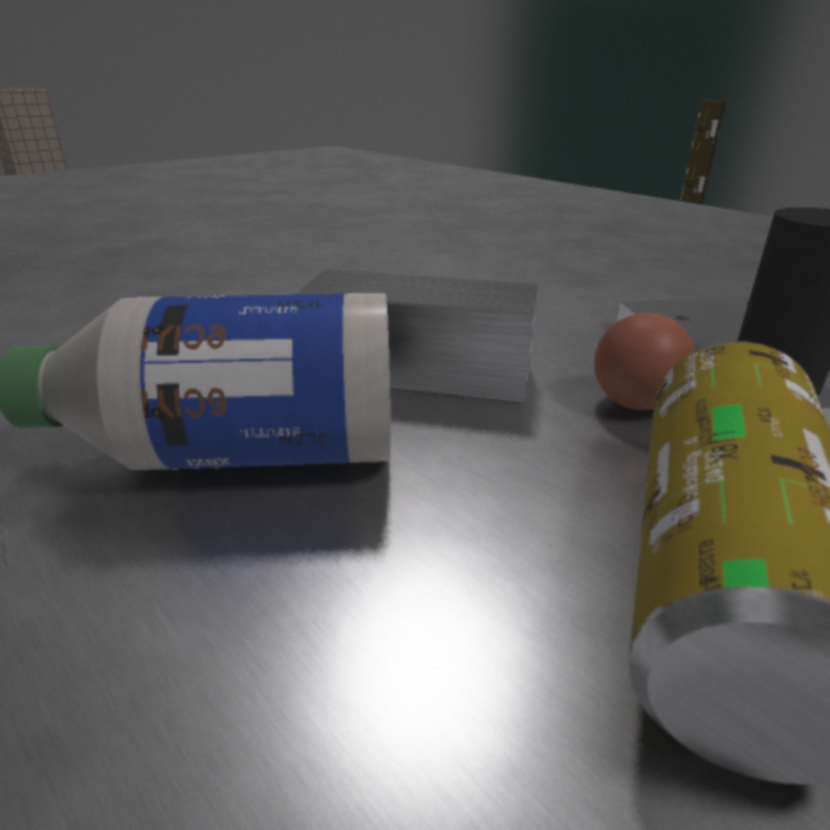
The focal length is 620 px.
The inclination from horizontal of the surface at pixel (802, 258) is 90 deg.
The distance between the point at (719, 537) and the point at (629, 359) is 13.7 centimetres.
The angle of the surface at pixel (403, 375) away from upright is 0 deg.
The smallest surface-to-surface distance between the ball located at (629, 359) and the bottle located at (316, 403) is 9.4 centimetres.
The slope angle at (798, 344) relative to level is 90 deg.
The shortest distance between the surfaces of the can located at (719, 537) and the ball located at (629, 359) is 1.9 centimetres.
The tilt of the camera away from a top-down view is 60 deg.
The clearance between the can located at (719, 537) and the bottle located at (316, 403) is 8.4 centimetres.
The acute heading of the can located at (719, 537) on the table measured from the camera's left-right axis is 69 deg.
